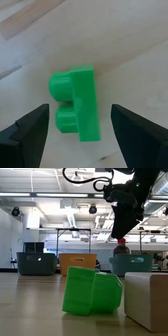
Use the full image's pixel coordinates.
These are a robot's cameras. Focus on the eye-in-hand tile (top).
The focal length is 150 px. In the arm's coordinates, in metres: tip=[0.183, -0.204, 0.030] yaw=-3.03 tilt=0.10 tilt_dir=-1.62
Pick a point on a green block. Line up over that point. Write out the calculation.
Green block: pixel (77, 103)
Going straight down, the gripper lands at: (80, 104)
Offset right in the picture ≈ -0.003 m
Offset up in the picture ≈ 0.000 m
Picture right, in the arm's axes = (cos(yaw), sin(yaw)) = (cos(-3.03), sin(-3.03)) = (-0.994, -0.111)
Picture up, in the arm's axes = (-sin(yaw), cos(yaw)) = (0.111, -0.994)
Move = offset right · picture right + offset up · picture up = -0.003 · (-0.994, -0.111) + 0.000 · (0.111, -0.994) = (0.003, 0.000) m
Goal = tip + move = (0.183, -0.204) + (0.003, 0.000) = (0.186, -0.204) m
Length of the move = √(0.003² + 0.000²) = 0.003 m
Lined up to begin with (within 0.02 m)? 0.003 < 0.02, so yes
